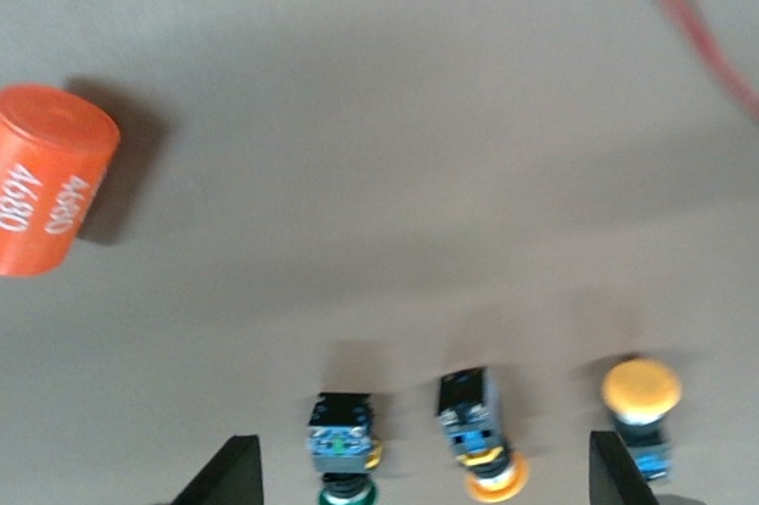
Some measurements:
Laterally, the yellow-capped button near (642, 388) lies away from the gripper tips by 109mm right.
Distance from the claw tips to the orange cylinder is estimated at 204mm.
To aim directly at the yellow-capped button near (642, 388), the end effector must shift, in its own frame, down.
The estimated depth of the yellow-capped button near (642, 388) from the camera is 308mm.
